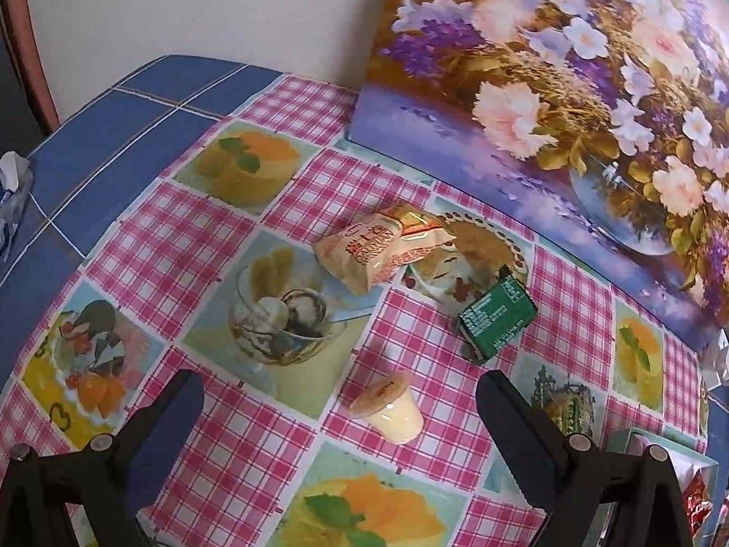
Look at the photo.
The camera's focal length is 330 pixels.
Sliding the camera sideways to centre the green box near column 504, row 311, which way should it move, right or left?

right

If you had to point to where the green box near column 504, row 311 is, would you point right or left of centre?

right

